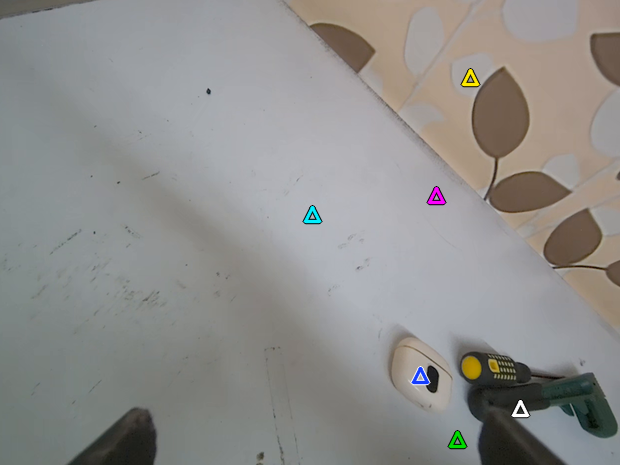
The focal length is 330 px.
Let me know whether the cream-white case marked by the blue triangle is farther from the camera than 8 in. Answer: yes
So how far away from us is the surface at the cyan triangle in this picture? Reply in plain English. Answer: About 12.0 in.
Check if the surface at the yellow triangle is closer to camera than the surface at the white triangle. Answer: no
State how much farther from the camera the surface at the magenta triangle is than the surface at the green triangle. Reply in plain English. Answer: The surface at the magenta triangle is 6.6 in farther back.
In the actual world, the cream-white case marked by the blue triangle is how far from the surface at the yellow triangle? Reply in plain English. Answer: 15.1 in or so.
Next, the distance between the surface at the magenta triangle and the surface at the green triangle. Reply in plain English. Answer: My estimate is 10.6 in.
